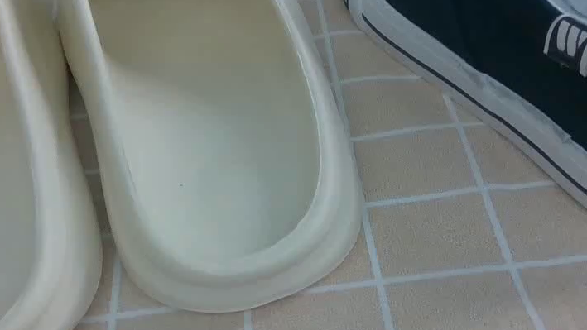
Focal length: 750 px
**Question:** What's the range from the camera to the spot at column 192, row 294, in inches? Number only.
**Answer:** 9.9

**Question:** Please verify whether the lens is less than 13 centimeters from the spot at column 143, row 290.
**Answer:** no

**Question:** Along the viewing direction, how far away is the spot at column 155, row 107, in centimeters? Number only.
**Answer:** 31.4

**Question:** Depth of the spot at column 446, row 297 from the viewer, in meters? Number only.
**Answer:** 0.259

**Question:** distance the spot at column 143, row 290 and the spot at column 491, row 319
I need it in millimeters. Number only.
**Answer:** 120

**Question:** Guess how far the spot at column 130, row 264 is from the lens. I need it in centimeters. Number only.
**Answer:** 26.2

